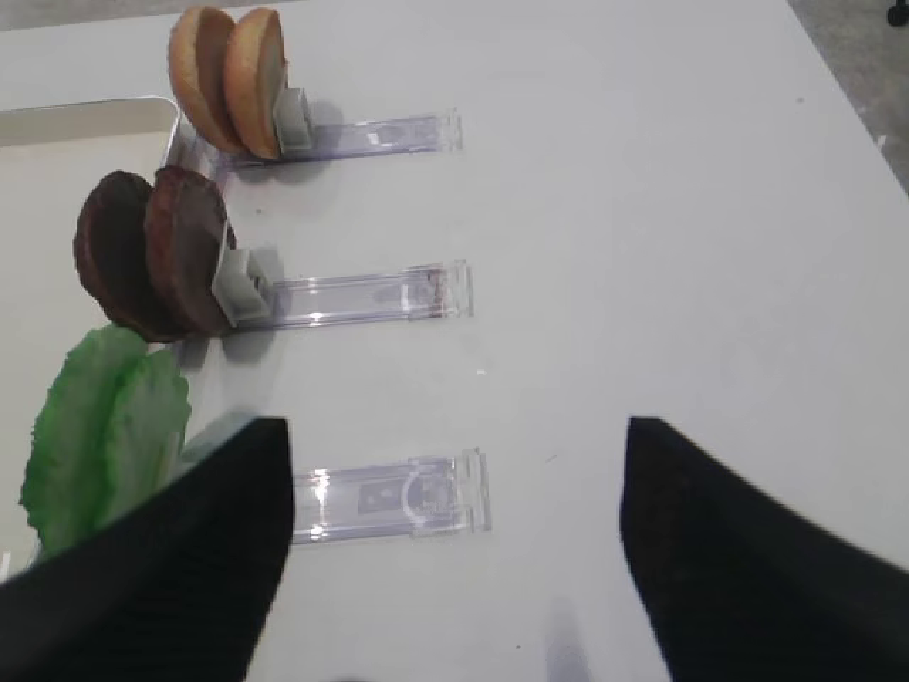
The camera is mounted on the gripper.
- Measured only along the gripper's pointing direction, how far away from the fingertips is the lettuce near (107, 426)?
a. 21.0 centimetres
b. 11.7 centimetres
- b
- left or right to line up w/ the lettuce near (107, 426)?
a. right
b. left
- b
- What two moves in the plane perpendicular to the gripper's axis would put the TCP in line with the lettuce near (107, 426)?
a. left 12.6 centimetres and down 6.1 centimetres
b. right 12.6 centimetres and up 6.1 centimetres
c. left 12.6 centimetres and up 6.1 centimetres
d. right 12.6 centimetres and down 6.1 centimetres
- a
